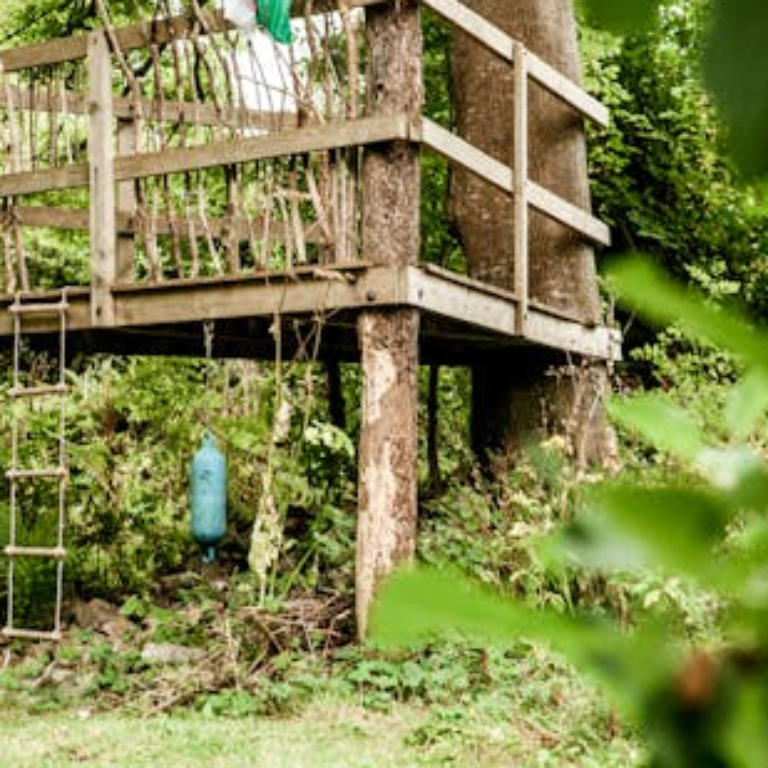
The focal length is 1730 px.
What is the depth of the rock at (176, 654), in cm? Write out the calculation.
Edge pixels: (140, 653), (205, 654)
Physical size ≈ 32.5 cm
Size in the image = √((205 − 140)² + (654 − 653)²) = 65 px
Depth = focal length × physical size ÷ size in the image = 1730 × 32.5 ÷ 65 = 865.0 cm
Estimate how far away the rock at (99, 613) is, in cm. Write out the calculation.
Edge pixels: (72, 618), (118, 611)
Physical size ≈ 26.5 cm
Size in the image = √((118 − 72)² + (618 − 611)²) = 47 px
Depth = focal length × physical size ÷ size in the image = 1730 × 26.5 ÷ 47 = 975.4 cm
